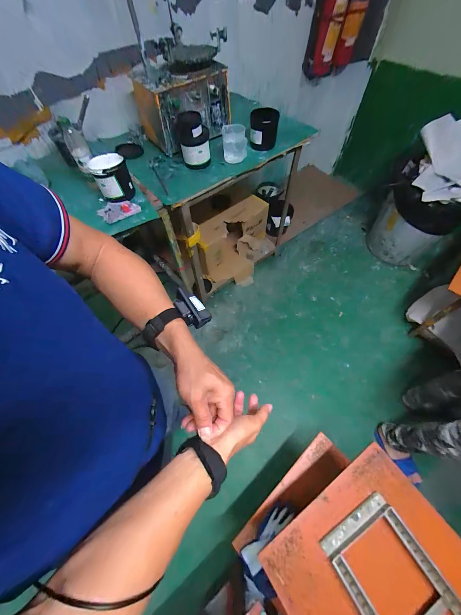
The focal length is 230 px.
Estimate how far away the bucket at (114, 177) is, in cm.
83.9
